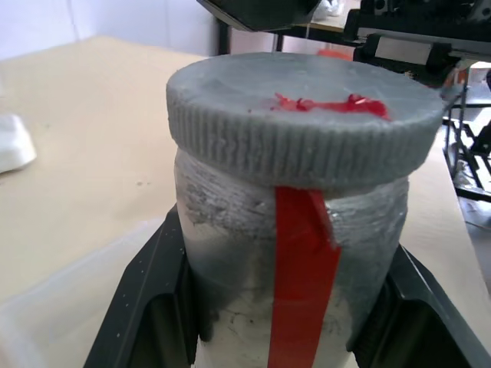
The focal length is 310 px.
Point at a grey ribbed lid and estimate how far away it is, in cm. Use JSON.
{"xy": [326, 152], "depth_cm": 5.2}
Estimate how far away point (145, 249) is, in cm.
6.7
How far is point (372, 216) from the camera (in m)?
0.06
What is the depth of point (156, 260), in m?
0.06
